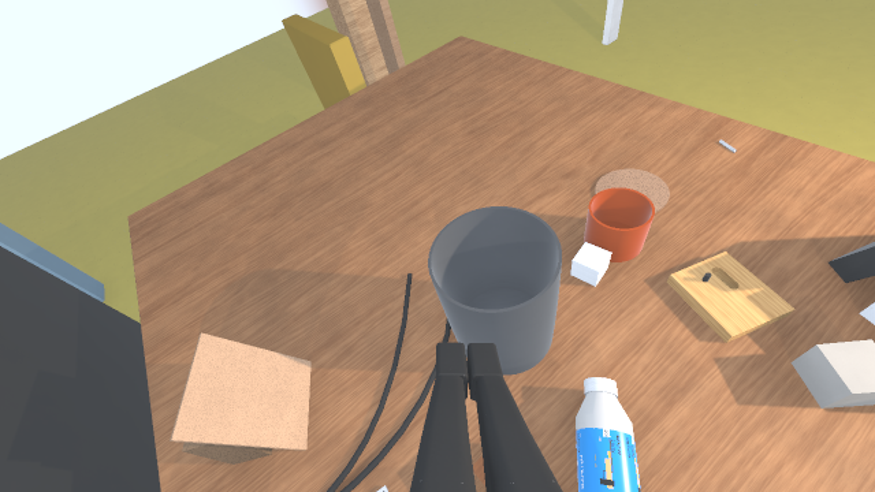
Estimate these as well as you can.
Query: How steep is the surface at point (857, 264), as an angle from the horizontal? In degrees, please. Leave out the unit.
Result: 90
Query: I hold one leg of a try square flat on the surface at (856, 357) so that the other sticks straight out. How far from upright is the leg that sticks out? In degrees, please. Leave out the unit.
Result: 0
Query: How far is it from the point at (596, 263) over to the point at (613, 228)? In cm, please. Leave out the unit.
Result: 4.5
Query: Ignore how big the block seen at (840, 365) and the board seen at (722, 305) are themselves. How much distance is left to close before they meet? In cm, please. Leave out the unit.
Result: 3.9
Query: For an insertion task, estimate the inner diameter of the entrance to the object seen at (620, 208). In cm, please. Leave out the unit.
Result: 6.8
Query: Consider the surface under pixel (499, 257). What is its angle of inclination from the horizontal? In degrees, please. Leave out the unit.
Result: 89
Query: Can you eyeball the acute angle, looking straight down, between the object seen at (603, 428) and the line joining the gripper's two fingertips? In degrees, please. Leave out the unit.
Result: 80
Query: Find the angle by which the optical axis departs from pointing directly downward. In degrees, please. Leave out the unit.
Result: 41
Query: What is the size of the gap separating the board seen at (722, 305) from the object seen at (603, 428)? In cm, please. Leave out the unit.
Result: 13.4
